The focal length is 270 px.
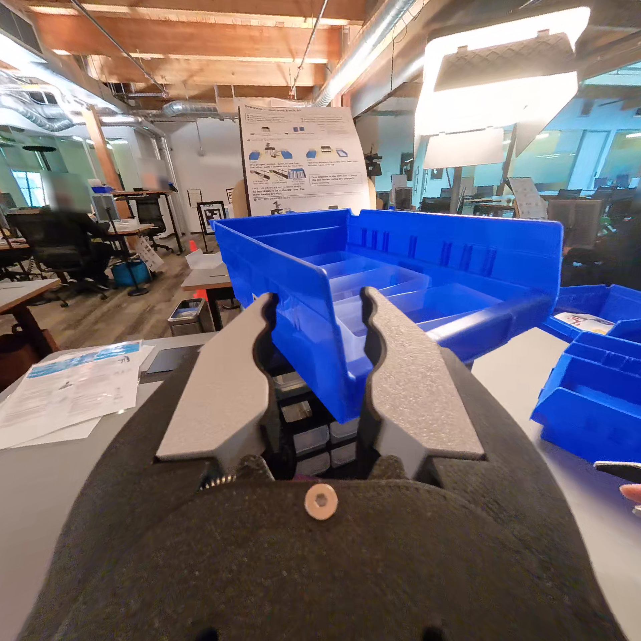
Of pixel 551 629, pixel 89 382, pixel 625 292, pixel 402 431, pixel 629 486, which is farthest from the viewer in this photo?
pixel 625 292

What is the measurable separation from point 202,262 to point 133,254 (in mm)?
2981

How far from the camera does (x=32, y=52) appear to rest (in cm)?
286.1

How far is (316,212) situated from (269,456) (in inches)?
12.09

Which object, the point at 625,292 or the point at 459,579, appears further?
the point at 625,292

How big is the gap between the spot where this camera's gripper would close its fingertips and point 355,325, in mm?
82

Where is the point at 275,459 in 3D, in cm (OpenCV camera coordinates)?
(-4.8, 14.9, 28.9)

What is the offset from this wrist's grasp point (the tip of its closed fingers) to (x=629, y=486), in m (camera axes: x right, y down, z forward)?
(0.291, 0.173, 0.101)

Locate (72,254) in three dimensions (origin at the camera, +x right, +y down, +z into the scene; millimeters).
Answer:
(-2901, -775, 3144)

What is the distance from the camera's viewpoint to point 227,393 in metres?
0.077

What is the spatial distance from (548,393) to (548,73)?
44.9 centimetres

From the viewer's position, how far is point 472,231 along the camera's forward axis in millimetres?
244

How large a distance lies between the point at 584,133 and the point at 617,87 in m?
0.708

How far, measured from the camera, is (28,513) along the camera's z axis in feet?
1.102

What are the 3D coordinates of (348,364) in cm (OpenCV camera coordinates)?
(1.4, 2.2, 13.9)

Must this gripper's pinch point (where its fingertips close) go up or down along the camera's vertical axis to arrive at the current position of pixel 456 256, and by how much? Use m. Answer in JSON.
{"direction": "up", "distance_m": 0.047}

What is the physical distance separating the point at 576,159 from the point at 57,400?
290.30 inches

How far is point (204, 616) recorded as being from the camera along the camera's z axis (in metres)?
0.038

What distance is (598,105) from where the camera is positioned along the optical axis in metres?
4.625

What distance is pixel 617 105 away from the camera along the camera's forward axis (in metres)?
4.502

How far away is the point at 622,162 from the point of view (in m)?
4.495

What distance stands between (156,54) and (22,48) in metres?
1.884

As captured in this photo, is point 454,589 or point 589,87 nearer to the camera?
point 454,589

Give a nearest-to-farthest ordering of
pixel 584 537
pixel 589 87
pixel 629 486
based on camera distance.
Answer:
pixel 629 486
pixel 584 537
pixel 589 87

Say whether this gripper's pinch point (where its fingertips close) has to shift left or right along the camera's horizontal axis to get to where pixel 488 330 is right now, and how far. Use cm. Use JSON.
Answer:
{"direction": "right", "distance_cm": 10.3}

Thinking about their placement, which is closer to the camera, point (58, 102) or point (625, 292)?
point (625, 292)

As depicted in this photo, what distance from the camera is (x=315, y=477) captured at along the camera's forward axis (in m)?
0.339
